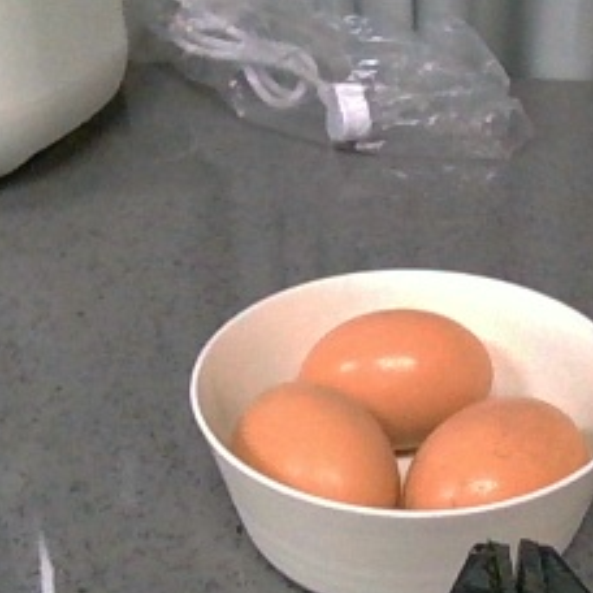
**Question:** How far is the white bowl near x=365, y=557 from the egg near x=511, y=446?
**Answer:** Straight line: 1.8 in.

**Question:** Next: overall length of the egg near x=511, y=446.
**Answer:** That's around 1.8 in.

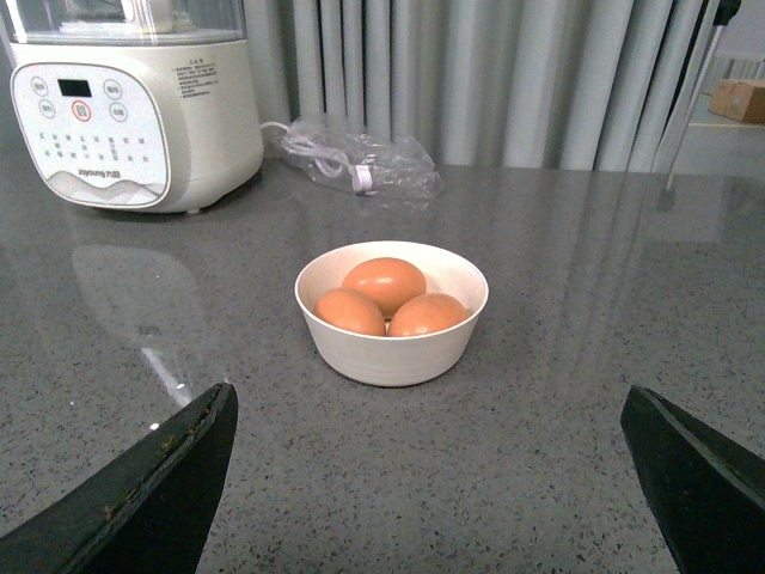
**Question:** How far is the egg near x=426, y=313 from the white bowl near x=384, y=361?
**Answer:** Straight line: 1.4 in.

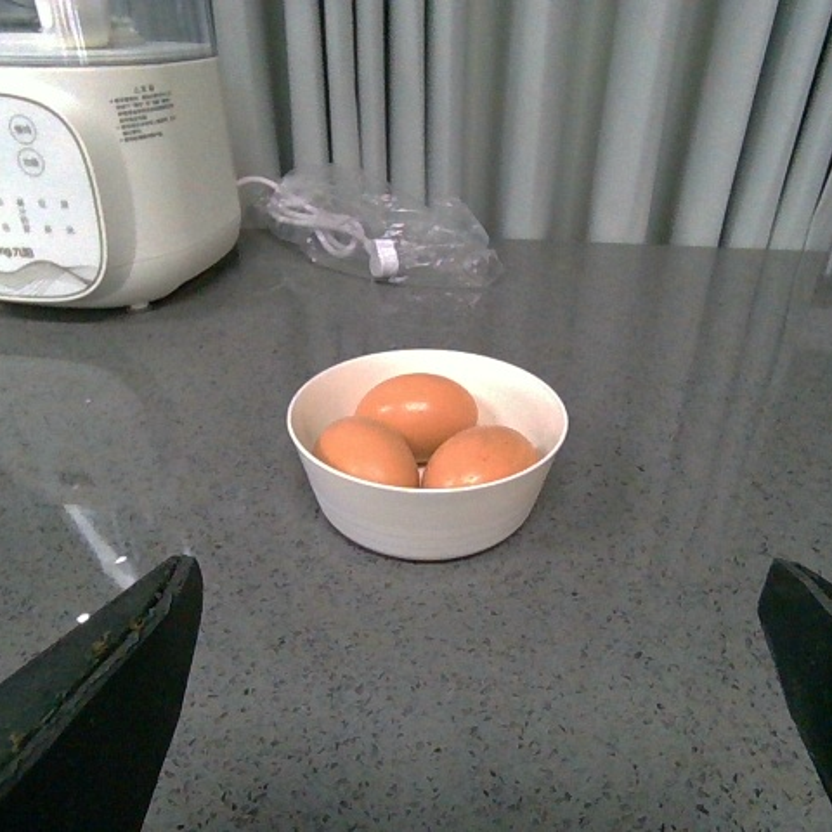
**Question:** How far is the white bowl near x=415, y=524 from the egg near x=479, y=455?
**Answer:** Straight line: 1.5 in.

